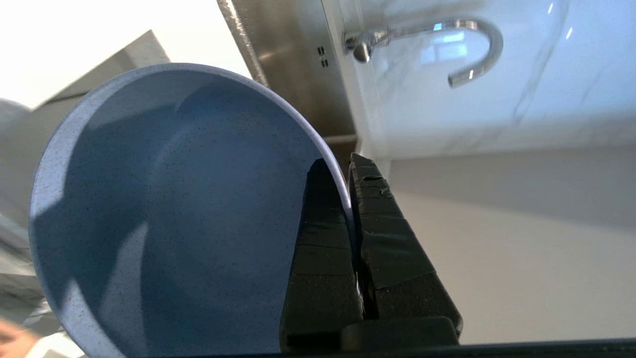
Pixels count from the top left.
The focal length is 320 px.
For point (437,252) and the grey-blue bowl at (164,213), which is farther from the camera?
point (437,252)
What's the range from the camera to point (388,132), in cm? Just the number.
106.6
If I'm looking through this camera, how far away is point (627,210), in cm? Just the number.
69.4
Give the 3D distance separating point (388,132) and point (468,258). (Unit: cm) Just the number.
48.9
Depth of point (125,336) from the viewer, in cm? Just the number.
11.9
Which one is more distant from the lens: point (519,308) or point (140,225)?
point (519,308)
